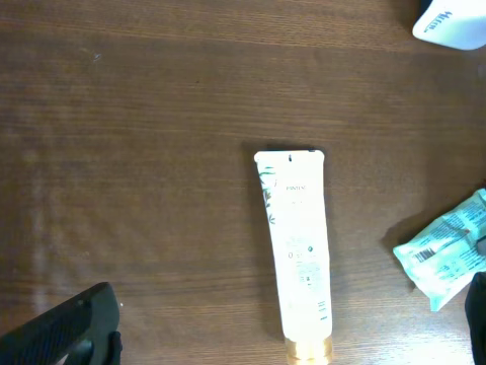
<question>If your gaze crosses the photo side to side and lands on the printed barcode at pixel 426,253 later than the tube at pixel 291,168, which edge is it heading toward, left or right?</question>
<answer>right</answer>
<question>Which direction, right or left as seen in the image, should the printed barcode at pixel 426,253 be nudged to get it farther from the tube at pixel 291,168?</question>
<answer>right</answer>
